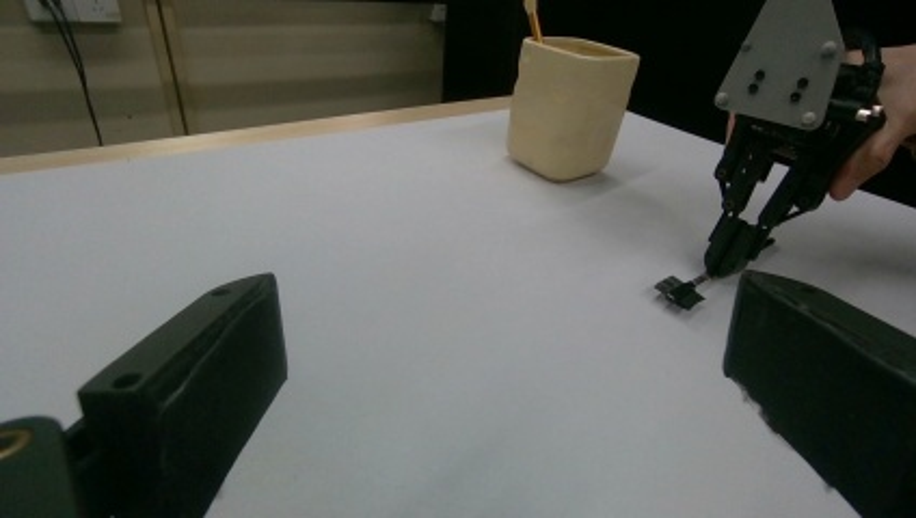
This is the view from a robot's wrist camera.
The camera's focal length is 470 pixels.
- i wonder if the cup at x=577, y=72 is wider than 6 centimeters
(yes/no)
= Yes
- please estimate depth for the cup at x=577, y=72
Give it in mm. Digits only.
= 369
